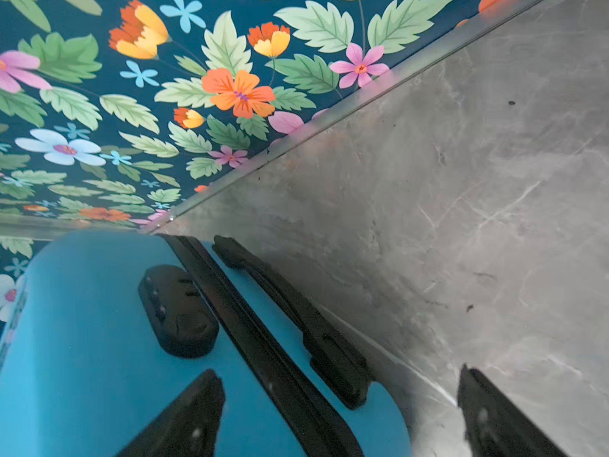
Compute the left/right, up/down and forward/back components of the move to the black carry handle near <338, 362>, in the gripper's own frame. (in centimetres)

It's 0.3cm right, 8.5cm down and 7.5cm forward.

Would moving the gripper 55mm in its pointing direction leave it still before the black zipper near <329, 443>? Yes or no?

No

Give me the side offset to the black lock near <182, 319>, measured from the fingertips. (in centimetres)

Around 9.1cm left.

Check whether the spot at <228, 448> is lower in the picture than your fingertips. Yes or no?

Yes.

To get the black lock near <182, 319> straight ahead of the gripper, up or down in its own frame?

Move down.

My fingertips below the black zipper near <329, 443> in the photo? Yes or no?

No.

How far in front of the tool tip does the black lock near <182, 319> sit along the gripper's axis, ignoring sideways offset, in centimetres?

Still 6.8cm.

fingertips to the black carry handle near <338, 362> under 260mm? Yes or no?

Yes

